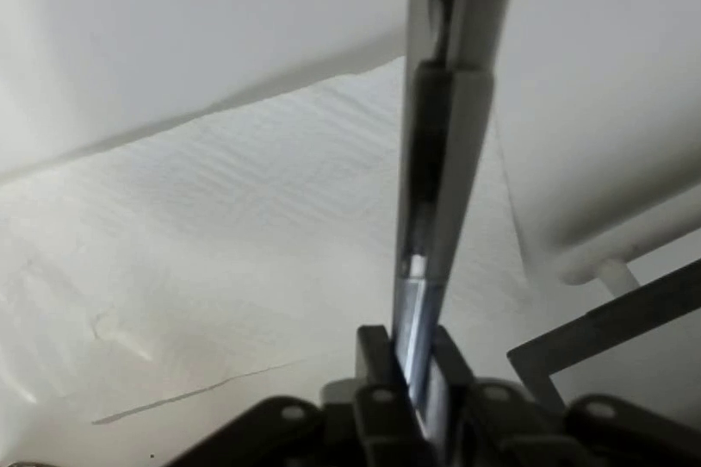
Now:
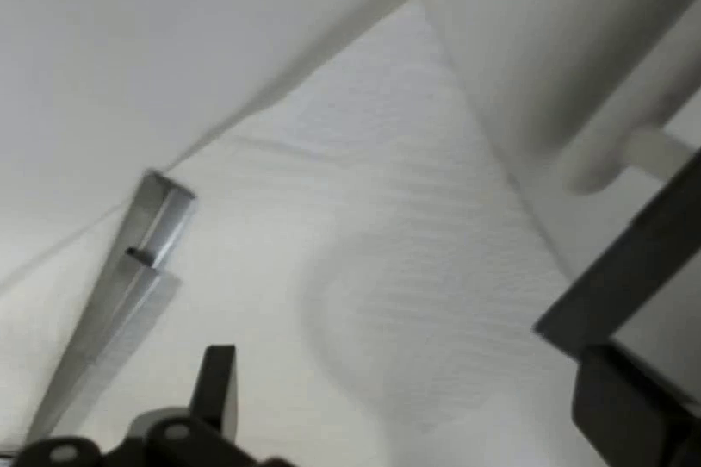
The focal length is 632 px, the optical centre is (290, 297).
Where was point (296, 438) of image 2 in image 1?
[313, 374]
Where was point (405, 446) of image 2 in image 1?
hidden
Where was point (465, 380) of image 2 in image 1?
hidden
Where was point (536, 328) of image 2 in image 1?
[508, 354]
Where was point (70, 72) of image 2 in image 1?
[278, 86]
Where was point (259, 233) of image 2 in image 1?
[351, 231]
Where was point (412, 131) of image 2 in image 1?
[475, 203]
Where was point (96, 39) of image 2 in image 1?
[304, 72]
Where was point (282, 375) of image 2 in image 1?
[324, 328]
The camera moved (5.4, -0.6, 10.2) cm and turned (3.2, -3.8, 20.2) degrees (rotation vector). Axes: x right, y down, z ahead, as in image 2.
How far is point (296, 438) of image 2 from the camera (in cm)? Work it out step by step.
Match in image 1: (313, 374)
Lens distortion: small
Without the rotation = (313, 374) rotated by (-3.2, 3.8, -20.2) degrees = (386, 390)
Shift in x = 386 − 296 = 90 px
Pixels from centre = 386 − 290 = 96 px
Depth = (focal length × move right − pixels from centre × move ahead) / shift = (632 × 5.4 − 96 × 10.2) / 90 = (3412.8 − 979.2) / 90 = 2433.6 / 90 = 27.0 cm
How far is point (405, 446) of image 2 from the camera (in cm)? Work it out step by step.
Match in image 1: hidden, so can't triangulate
Estimated depth ≈ 27.8 cm
